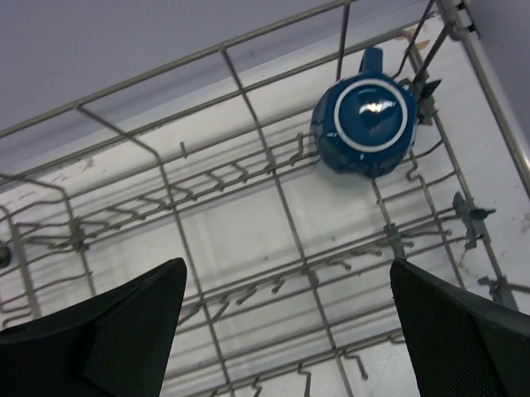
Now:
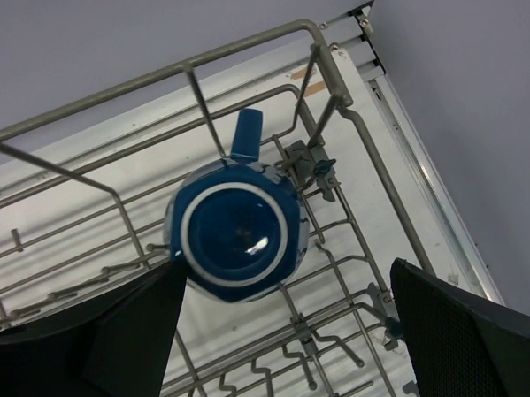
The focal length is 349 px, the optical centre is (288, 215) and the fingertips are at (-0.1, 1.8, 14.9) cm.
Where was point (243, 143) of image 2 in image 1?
[370, 65]
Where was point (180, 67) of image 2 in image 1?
[341, 2]
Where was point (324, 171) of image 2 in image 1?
[429, 91]
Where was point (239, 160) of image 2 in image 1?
[371, 71]
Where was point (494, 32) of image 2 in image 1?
out of view
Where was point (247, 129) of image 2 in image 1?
[372, 57]
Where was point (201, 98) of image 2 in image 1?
[344, 31]
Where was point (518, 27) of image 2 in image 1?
out of view
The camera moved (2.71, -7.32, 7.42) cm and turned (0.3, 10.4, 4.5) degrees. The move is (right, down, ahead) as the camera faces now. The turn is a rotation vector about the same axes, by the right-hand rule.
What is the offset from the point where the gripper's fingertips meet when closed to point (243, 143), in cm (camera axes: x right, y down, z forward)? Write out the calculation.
In image 1: (370, 65)
Lens distortion: small
With the camera's turn undone = (370, 65) rotated by (-0.3, -10.4, -4.5) degrees = (294, 67)
Shift in y = 67 - 143 = -76 px
Pixels from centre = 67 - 215 = -148 px
Depth = (focal length * move down - pixels from centre * move ahead) / shift = (349 * (-7.32) - (-148) * 7.42) / (-76) = (-2554.68 - (-1098.16)) / (-76) = -1456.52 / (-76) = 19.2 cm
Right of the camera = (x - centre x) * depth / focal length = (243 - 288) * 19.2 / 349 = -2.5 cm
Down from the camera = (y - centre y) * depth / focal length = (143 - 215) * 19.2 / 349 = -4.0 cm
Offset = (right, down, depth) - fingertips = (-2.5, -4.0, 19.2) - (-0.1, 1.8, 14.9) = (-2.4, -5.8, 4.3) cm
Would the fingertips close on that exact spot? no
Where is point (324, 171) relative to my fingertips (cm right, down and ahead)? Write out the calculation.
In image 1: (429, 91)
Lens distortion: small
With the camera's turn undone = (429, 91) rotated by (-0.3, -10.4, -4.5) degrees = (350, 92)
Shift in y = 92 - 171 = -79 px
Pixels from centre = 92 - 215 = -123 px
Depth = (focal length * move down - pixels from centre * move ahead) / shift = (349 * (-7.32) - (-123) * 7.42) / (-79) = (-2554.68 - (-912.66)) / (-79) = -1642.02 / (-79) = 20.8 cm
Right of the camera = (x - centre x) * depth / focal length = (324 - 288) * 20.8 / 349 = 2.1 cm
Down from the camera = (y - centre y) * depth / focal length = (171 - 215) * 20.8 / 349 = -2.6 cm
Offset = (right, down, depth) - fingertips = (2.1, -2.6, 20.8) - (-0.1, 1.8, 14.9) = (2.2, -4.4, 5.9) cm
Would the fingertips close on that exact spot? no
